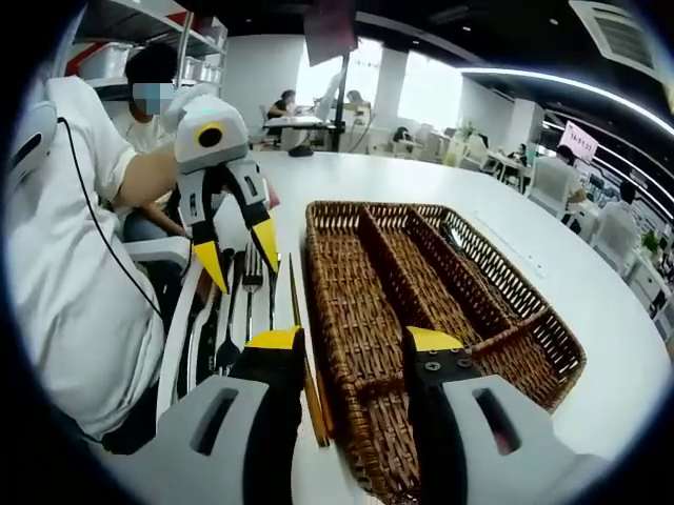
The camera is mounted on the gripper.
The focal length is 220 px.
<question>From this vantage point, how far off is point column 181, row 128, in millimeters? Tell me briefly.</question>
<answer>Approximately 137 mm.</answer>
<question>Work out which of point column 336, row 96 and the fork at column 251, row 279 is closer to the camera. Answer in a sentence.</question>
<answer>Pretty sure it's the fork at column 251, row 279.</answer>
<question>depth from camera for point column 432, row 69
Report lengths in millimeters. Tell me briefly.</question>
<answer>Around 3302 mm.</answer>
